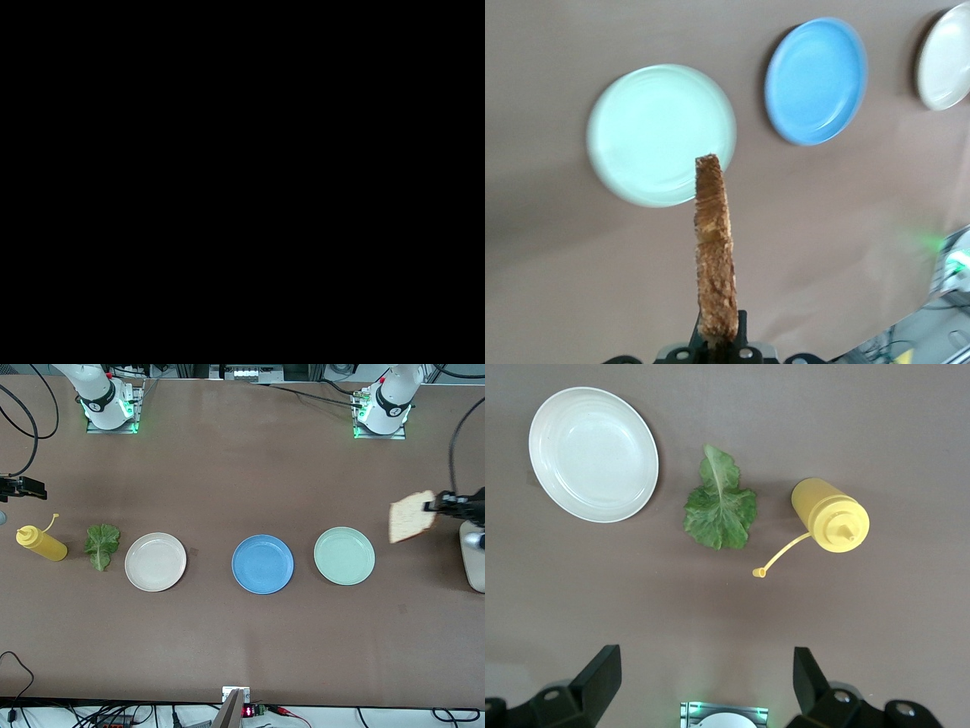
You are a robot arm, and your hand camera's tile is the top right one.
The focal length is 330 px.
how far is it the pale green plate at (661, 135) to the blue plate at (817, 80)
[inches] 11.1 in.
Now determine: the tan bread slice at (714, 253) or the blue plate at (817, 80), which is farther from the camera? The blue plate.
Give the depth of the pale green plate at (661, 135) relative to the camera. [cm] 47.3 cm.
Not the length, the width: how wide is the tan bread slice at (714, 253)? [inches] 0.5 in.
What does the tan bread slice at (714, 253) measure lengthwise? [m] 0.078 m.
